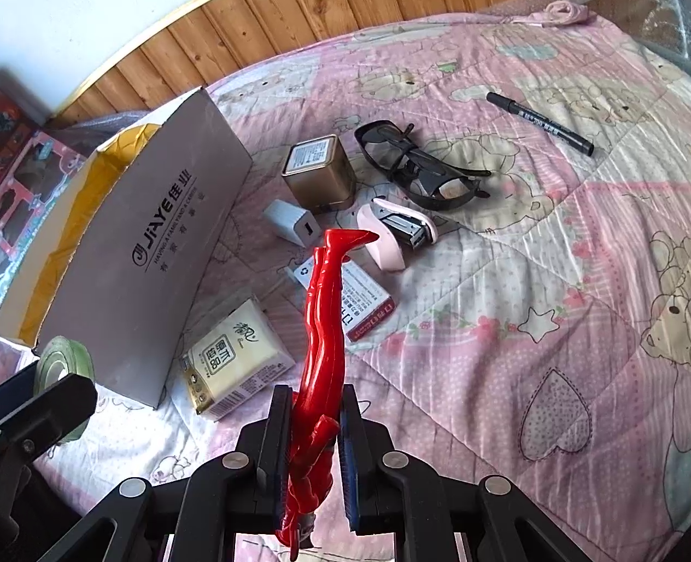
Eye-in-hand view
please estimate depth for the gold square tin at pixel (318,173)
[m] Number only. 0.263
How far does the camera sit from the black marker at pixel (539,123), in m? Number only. 0.270
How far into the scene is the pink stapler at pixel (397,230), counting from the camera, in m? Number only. 0.238
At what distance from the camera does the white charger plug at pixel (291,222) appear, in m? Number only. 0.261
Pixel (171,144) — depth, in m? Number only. 0.264
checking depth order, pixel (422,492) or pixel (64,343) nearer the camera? pixel (422,492)
